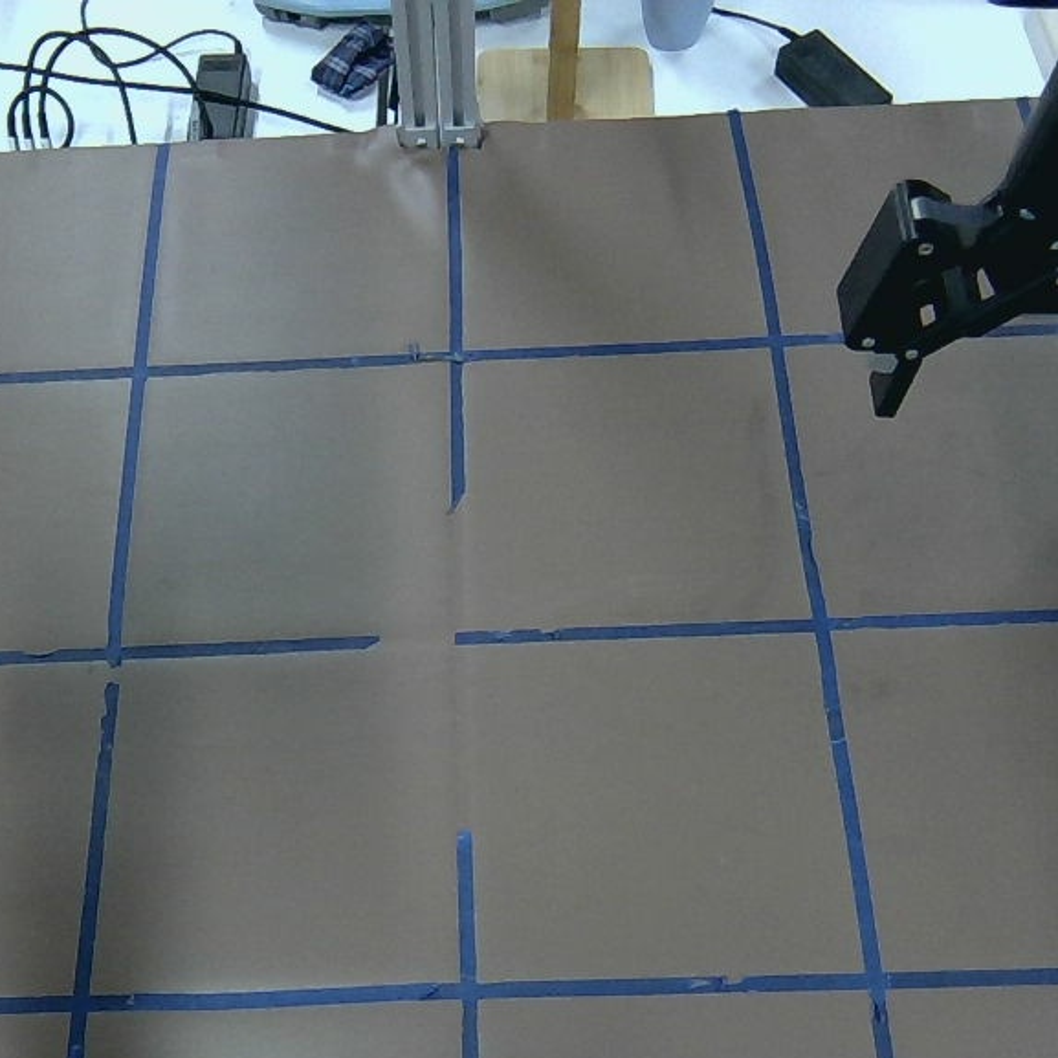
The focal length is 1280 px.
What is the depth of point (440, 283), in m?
1.010
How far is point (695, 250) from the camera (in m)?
1.006
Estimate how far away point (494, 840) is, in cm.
82.4
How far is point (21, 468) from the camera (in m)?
0.961
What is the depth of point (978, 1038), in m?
0.756
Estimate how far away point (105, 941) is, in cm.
80.8
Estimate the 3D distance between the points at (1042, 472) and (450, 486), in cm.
42.2
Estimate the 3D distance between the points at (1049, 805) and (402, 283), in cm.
60.3
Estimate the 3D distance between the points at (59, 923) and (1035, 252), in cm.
66.1
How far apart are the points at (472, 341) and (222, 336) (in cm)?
19.5
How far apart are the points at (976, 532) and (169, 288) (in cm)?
64.1
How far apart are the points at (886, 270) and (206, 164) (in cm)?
78.2
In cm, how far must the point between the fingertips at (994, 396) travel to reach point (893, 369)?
5.7
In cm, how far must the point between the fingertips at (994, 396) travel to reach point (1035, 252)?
9.8
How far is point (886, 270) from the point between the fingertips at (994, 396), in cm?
10.9
